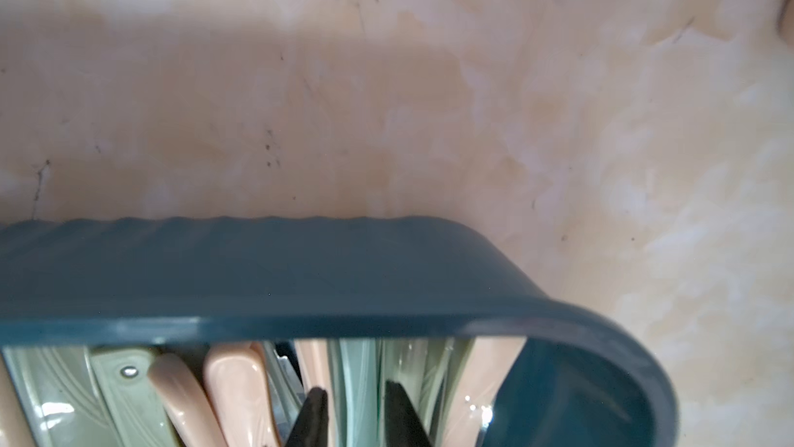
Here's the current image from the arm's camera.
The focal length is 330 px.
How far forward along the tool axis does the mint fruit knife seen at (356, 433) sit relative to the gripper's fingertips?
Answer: 0.014 meters
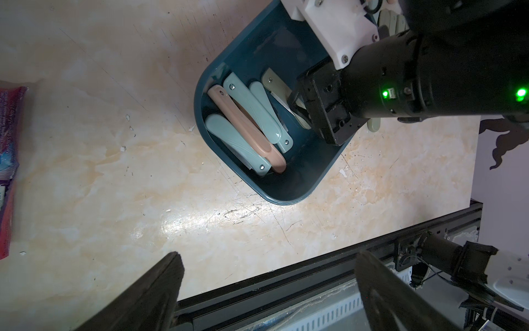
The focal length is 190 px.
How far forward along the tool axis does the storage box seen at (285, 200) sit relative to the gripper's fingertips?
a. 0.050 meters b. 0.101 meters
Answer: b
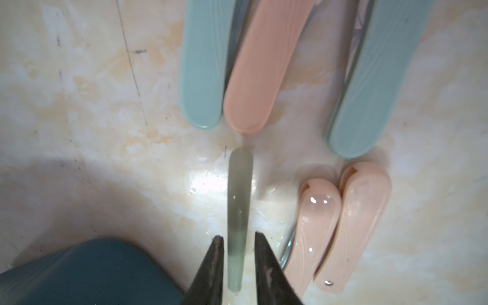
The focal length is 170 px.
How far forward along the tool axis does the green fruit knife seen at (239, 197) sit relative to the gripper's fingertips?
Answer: 0.017 meters
